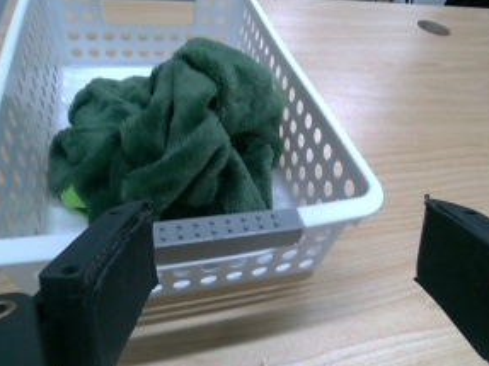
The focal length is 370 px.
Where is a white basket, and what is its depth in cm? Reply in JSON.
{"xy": [14, 227], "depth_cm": 16.9}
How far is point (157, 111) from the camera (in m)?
0.182
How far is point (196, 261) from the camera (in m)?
0.172
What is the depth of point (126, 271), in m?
0.079
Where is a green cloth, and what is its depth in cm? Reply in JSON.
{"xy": [169, 143], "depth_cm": 18.2}
